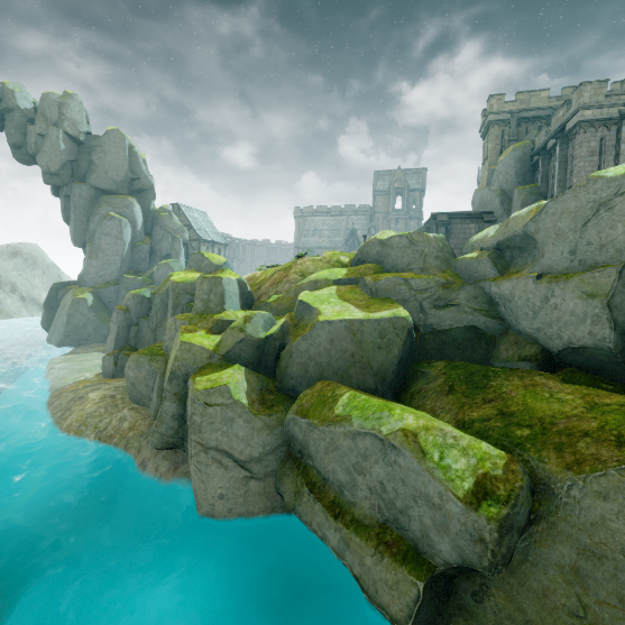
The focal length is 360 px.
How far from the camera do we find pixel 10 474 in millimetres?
16312

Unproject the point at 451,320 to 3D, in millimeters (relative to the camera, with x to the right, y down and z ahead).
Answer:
(5447, 278, 14305)

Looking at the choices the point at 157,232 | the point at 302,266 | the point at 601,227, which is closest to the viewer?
the point at 601,227

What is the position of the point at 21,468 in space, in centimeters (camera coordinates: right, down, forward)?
(-1329, 709, 1638)

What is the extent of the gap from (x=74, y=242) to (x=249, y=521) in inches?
1690

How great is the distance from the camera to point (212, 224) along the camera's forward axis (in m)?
65.1

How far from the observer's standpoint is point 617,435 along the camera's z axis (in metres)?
7.51

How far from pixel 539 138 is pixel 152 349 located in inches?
1170

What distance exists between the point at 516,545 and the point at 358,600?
4.76 meters

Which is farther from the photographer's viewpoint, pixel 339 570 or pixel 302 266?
pixel 302 266

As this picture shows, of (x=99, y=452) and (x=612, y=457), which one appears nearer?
(x=612, y=457)

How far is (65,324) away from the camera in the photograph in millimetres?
35844

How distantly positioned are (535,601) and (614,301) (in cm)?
720

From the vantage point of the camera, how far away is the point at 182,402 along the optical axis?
13.6m

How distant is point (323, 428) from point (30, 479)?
14.6 m

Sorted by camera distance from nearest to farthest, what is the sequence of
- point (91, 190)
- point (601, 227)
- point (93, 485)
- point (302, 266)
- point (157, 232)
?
point (601, 227), point (93, 485), point (302, 266), point (91, 190), point (157, 232)

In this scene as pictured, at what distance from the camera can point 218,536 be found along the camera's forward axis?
38.9 ft

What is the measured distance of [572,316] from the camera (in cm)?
1033

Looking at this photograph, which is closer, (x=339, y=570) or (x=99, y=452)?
(x=339, y=570)

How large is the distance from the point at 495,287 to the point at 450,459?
794cm

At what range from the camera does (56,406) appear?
63.8ft

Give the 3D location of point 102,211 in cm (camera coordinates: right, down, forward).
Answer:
(-2466, -1190, 4093)

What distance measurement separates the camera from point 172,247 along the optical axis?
1795 inches
